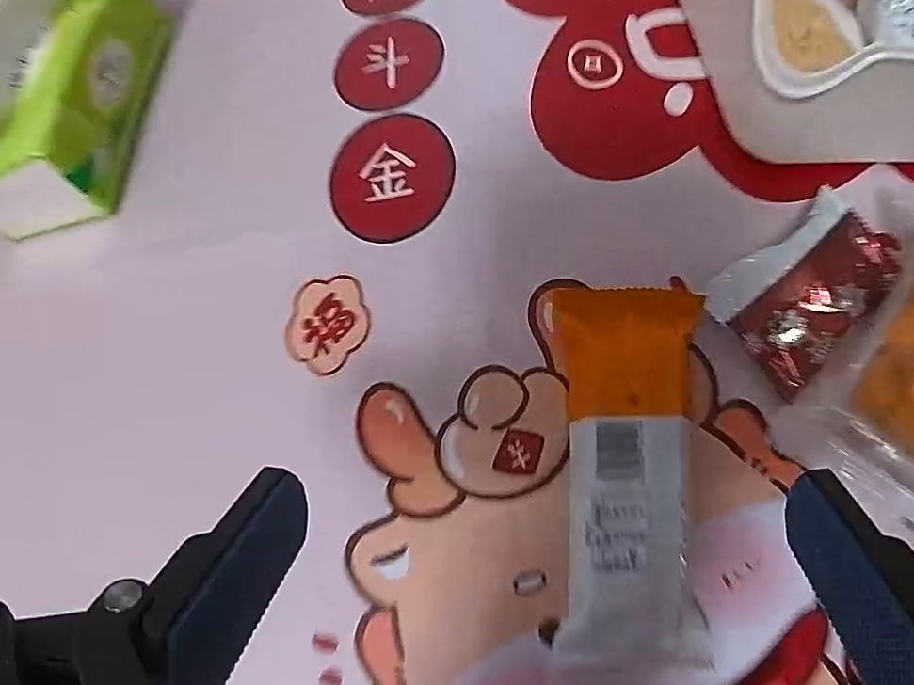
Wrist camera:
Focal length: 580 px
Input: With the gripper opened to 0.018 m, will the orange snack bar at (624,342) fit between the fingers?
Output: no
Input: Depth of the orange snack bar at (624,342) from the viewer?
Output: 0.19 m
